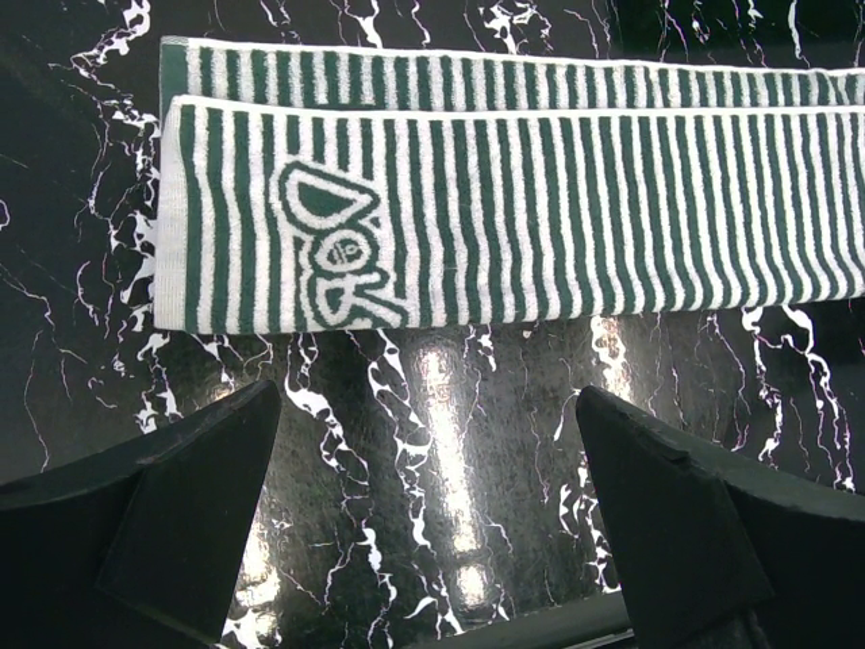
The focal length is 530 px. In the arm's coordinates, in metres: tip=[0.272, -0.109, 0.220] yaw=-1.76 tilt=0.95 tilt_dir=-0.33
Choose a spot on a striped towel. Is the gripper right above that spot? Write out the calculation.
Striped towel: pixel (631, 188)
Going straight down, the gripper lands at: (368, 380)
Offset right in the picture ≈ 0.194 m
Offset up in the picture ≈ 0.147 m
Picture right, in the arm's axes = (cos(yaw), sin(yaw)) = (cos(-1.76), sin(-1.76)) = (-0.188, -0.982)
Picture up, in the arm's axes = (-sin(yaw), cos(yaw)) = (0.982, -0.188)
Move = offset right × picture right + offset up × picture up = 0.194 × (-0.188, -0.982) + 0.147 × (0.982, -0.188) = (0.108, -0.218) m
Target = tip + move = (0.272, -0.109) + (0.108, -0.218) = (0.380, -0.327) m
Distance to move = √(0.108² + (-0.218)²) = 0.243 m
Lined up (within 0.02 m)? 0.243 ≥ 0.02, so no
